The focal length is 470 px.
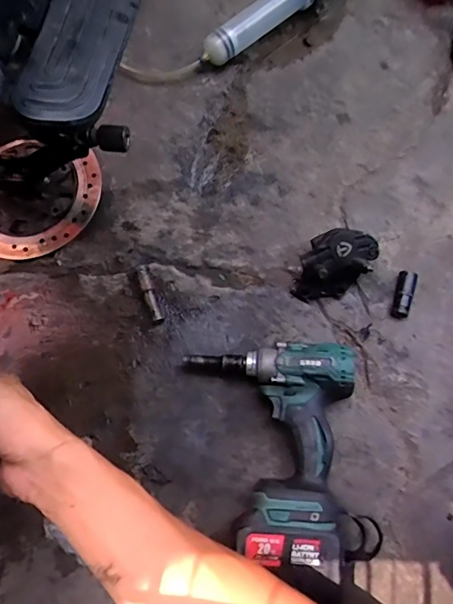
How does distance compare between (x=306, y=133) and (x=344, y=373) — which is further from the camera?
(x=306, y=133)

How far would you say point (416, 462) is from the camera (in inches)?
22.07

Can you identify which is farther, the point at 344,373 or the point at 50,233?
the point at 50,233

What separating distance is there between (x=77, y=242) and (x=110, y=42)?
320 millimetres

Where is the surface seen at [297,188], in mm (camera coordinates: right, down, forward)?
(102, -162, 673)

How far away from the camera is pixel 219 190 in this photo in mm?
683

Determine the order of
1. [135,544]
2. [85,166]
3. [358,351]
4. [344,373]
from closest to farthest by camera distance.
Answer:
[135,544], [344,373], [358,351], [85,166]

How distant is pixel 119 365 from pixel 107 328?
0.052m

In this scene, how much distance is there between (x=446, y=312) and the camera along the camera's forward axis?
1.961 feet

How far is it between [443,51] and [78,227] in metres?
0.597

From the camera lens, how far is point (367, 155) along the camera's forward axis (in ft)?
2.195

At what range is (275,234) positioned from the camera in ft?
2.154

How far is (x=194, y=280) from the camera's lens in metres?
0.643

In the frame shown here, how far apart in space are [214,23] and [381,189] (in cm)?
37.5

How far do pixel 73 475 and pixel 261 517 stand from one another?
0.232 m

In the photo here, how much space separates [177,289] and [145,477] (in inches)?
9.44

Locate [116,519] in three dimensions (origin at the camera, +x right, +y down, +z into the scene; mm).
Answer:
(-76, 150, 327)

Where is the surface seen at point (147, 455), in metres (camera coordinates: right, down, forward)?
(-0.097, 0.189, 0.581)

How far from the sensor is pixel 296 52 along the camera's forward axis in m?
0.732

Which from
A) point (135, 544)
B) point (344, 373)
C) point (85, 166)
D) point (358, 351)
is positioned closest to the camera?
point (135, 544)

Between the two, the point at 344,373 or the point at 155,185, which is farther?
the point at 155,185

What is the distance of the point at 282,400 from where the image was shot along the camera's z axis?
0.550m

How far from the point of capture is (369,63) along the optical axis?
28.49 inches
